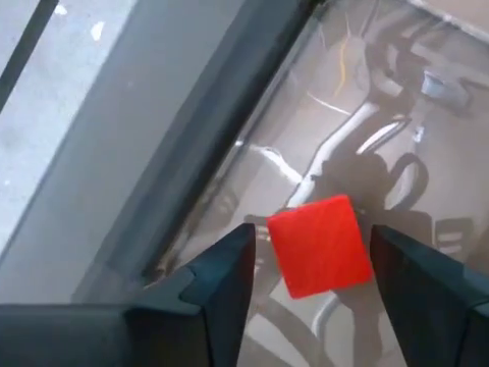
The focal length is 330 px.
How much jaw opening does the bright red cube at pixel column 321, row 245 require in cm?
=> 2.8 centimeters
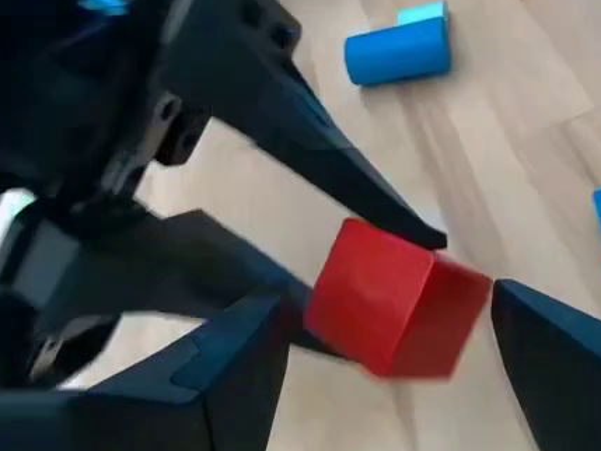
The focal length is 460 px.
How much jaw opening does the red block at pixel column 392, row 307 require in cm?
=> 3.7 centimeters
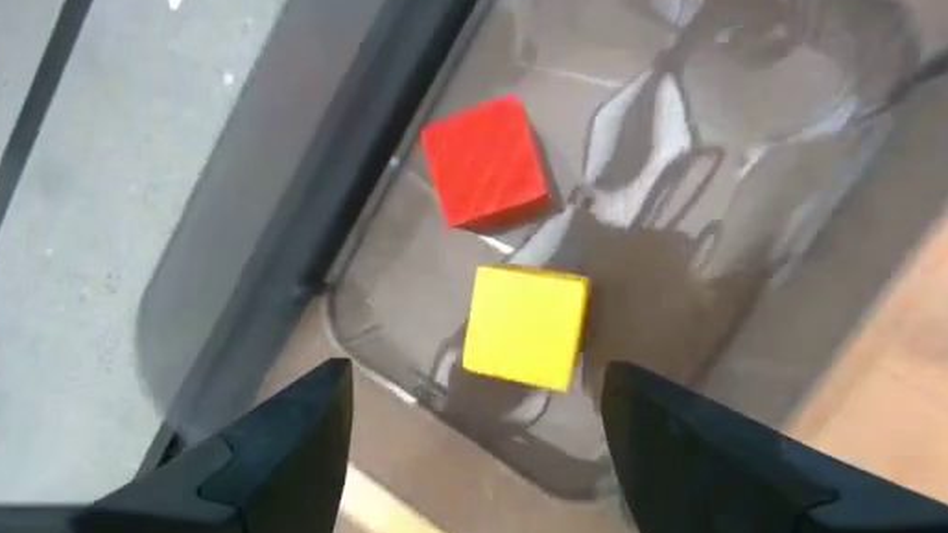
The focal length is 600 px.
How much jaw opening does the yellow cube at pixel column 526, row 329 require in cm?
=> 3.1 centimeters
